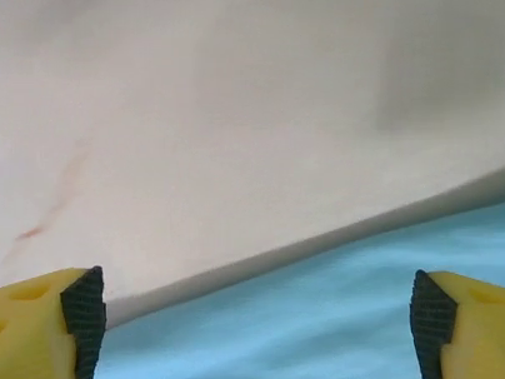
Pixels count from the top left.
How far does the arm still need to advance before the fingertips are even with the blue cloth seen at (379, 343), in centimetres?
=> 2.8 centimetres more.
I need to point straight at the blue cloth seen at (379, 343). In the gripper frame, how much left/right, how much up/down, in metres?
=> Move 0.035 metres to the right and 0.048 metres down.
